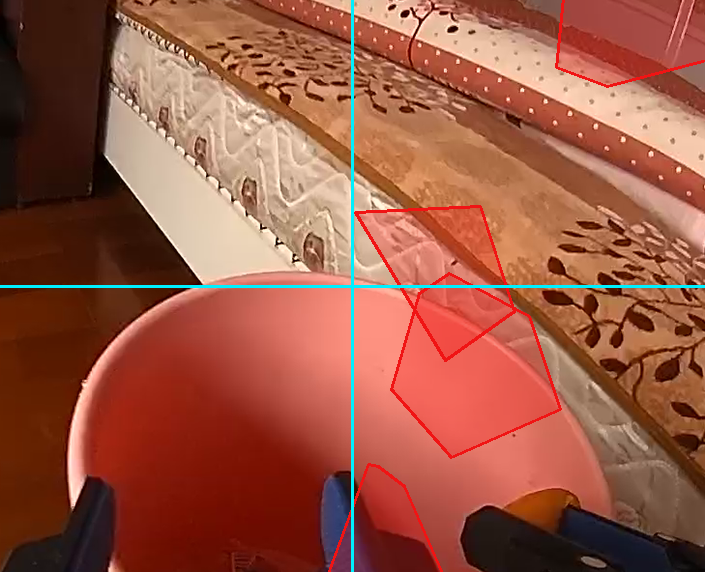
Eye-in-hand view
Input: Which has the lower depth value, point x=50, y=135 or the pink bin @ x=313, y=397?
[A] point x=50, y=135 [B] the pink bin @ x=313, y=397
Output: B
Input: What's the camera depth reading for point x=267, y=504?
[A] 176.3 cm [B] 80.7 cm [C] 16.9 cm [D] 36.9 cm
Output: D
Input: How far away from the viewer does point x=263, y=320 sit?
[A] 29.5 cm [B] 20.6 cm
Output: A
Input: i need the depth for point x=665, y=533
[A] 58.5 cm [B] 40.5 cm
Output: B
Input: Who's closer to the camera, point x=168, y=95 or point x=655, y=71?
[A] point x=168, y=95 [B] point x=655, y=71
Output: A
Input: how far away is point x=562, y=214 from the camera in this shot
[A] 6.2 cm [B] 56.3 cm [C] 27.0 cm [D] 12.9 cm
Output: B
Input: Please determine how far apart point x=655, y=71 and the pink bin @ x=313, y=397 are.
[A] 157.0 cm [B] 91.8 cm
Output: A
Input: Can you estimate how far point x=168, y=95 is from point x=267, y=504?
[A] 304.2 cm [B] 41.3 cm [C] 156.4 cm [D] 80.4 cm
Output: D
